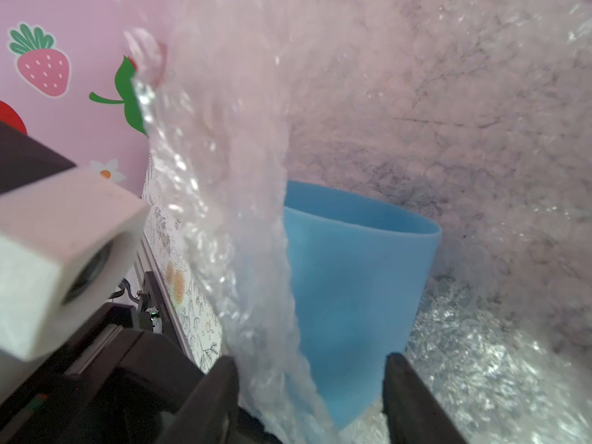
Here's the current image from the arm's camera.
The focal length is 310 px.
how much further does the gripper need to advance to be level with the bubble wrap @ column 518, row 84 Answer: 67 mm.
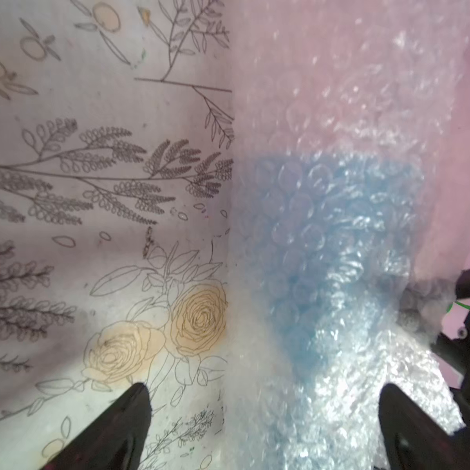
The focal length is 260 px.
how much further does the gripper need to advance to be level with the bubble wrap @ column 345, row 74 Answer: 33 mm.
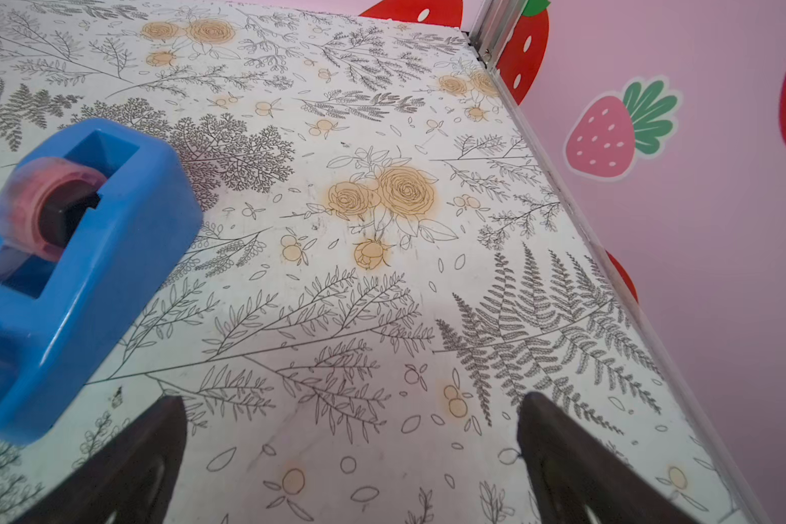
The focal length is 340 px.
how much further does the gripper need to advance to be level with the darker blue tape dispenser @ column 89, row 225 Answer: 54 mm.
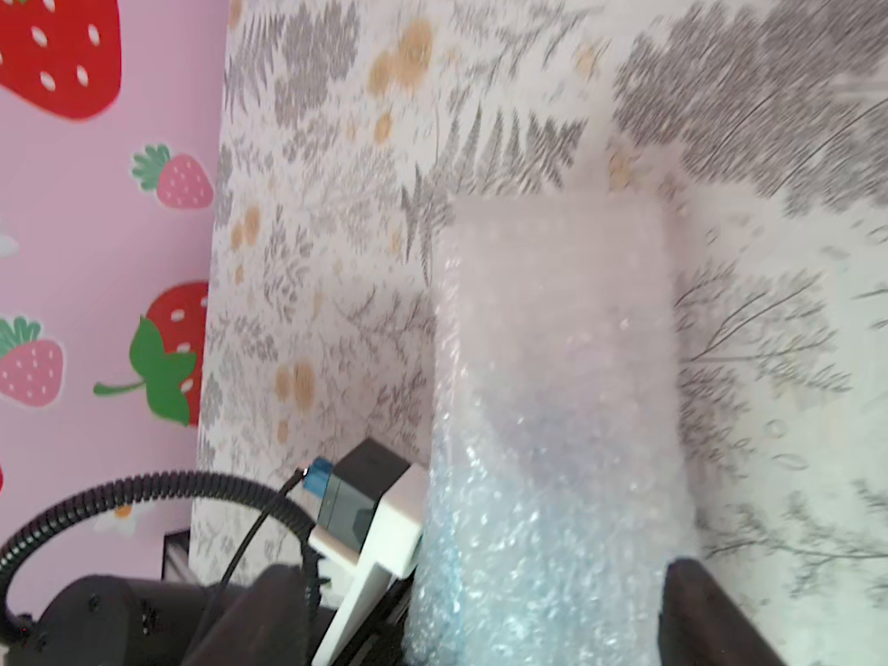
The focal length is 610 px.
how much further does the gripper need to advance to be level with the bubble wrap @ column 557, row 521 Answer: 79 mm.
